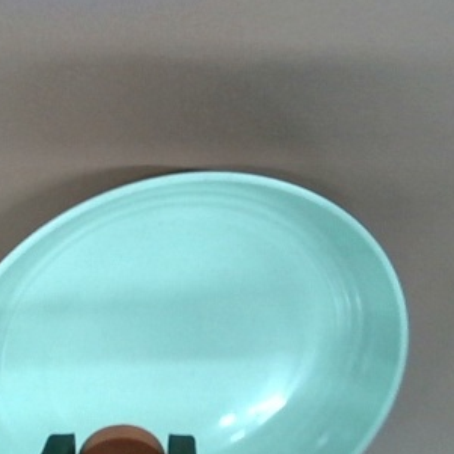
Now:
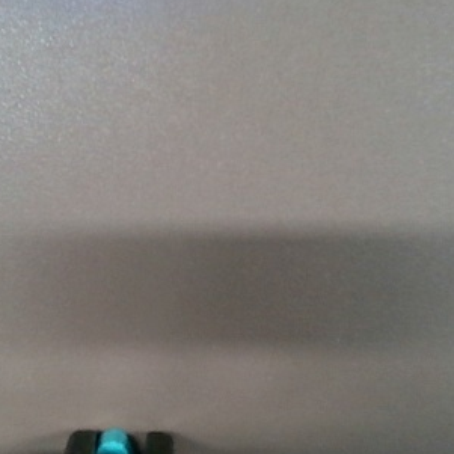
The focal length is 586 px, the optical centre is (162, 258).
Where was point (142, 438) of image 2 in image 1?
on the gripper
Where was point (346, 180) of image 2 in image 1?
out of view
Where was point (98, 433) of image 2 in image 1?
on the gripper
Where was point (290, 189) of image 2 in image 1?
out of view
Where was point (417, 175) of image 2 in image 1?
out of view
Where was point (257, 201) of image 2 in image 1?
out of view
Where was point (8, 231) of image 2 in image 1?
out of view
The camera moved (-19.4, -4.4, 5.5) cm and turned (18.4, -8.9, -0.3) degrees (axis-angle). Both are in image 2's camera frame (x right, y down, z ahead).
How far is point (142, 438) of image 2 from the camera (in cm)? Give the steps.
Match in image 1: it moves with the camera, so can't triangulate
Depth by eye ≈ 15.8 cm
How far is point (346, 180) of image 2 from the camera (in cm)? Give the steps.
Match in image 1: out of view, so can't triangulate
Depth by eye ≈ 14.9 cm
